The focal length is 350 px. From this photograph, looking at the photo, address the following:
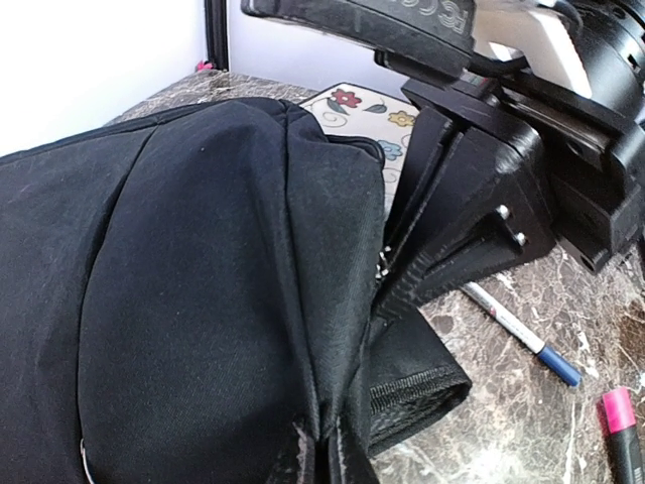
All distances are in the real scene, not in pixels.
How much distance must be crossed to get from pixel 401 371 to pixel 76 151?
260 mm

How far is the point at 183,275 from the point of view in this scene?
120mm

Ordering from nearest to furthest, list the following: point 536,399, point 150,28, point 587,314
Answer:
point 536,399, point 587,314, point 150,28

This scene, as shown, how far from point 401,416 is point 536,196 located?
4.61 inches

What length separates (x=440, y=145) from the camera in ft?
0.35

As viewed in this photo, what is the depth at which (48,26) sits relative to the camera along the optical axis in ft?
0.91

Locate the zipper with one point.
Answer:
(380, 271)

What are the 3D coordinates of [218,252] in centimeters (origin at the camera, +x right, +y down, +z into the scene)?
(-3.5, 0.3, 12.4)

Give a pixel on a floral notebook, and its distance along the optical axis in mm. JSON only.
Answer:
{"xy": [358, 110], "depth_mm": 413}

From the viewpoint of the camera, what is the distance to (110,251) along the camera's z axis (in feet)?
0.42

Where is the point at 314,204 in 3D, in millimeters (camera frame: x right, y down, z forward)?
(0, -13, 114)

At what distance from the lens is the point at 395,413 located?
0.14m

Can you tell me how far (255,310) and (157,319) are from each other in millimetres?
36

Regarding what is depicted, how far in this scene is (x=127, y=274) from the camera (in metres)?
0.12

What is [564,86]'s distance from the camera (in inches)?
3.00

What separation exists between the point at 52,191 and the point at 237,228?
0.510 feet

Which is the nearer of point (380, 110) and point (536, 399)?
point (536, 399)

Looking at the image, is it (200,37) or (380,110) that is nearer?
(380,110)

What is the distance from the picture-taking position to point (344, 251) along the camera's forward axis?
4.08 inches
